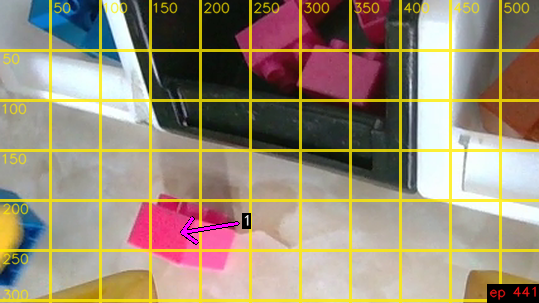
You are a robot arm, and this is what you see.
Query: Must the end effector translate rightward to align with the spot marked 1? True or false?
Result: False.
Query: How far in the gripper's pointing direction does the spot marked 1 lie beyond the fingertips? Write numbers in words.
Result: Nine centimetres.
